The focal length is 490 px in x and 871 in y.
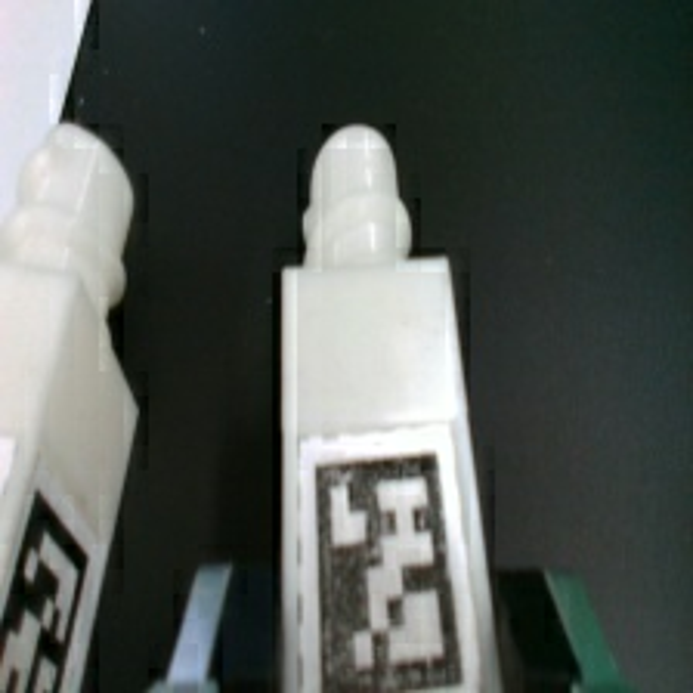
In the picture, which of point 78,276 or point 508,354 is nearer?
point 78,276

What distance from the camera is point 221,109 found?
0.459 feet

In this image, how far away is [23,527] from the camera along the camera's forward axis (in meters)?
0.071

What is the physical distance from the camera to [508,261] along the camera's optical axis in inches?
4.91

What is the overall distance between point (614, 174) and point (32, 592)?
142mm

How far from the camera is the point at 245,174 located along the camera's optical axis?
13.3 centimetres

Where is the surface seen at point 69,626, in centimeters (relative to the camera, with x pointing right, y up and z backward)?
(-4.8, -2.7, -8.4)

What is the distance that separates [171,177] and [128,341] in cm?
3.0

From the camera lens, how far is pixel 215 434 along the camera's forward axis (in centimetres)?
10.9

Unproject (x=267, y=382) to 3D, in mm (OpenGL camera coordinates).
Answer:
(-19, -5, -113)

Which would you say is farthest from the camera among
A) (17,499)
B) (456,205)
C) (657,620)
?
(456,205)

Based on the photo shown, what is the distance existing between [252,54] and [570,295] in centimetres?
9.8

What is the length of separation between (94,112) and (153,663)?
9.1 centimetres

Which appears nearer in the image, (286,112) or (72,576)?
(72,576)

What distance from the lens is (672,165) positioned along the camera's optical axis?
0.134 metres

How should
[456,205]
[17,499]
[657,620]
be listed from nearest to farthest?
[17,499] → [657,620] → [456,205]

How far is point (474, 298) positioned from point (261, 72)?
0.239ft

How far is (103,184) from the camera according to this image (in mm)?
106

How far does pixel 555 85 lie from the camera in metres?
0.143

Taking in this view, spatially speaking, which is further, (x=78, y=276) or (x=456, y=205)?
(x=456, y=205)

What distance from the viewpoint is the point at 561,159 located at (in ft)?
0.443

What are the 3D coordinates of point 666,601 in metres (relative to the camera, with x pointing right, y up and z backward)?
(0.064, -0.030, -0.099)

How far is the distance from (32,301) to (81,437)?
1.5 centimetres
